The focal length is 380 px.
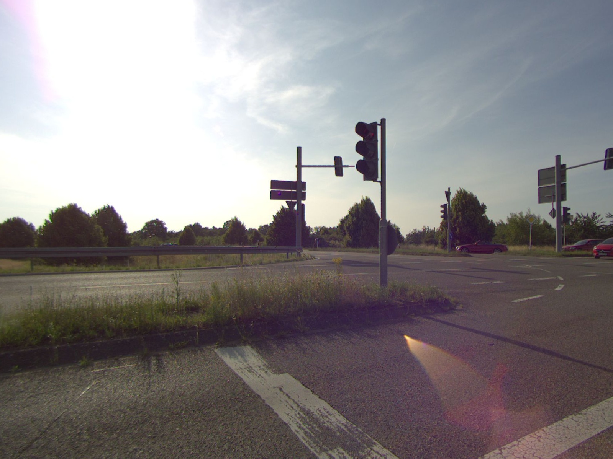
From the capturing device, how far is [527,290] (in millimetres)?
9430

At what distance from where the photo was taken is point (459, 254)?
23.6 meters

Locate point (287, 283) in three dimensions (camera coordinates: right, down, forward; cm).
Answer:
(-34, 92, 670)

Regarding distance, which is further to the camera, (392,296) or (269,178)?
(269,178)

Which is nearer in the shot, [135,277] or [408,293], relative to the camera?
[408,293]

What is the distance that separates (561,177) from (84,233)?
43091 mm

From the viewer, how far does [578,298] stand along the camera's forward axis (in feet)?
27.6

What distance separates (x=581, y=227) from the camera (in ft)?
221

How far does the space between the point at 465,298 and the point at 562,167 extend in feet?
85.0

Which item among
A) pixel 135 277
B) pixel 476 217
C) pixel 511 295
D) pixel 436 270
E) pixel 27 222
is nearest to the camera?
pixel 511 295

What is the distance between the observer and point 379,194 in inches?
306

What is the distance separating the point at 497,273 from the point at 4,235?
84.2m

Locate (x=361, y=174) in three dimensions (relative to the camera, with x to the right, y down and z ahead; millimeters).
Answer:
(1145, -1085, 7728)

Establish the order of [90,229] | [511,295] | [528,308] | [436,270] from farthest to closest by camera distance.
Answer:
[90,229] > [436,270] > [511,295] > [528,308]

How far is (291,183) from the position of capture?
26.2 metres

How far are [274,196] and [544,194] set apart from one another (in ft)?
70.7

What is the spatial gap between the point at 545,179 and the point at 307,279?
2972 cm

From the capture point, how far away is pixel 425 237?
68.8m

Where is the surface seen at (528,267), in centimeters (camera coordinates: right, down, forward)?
(939, 156, 1567)

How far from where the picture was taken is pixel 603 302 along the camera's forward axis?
315 inches

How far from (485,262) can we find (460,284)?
8.72 meters

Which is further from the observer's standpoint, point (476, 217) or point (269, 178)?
point (476, 217)

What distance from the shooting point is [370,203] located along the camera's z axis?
188ft
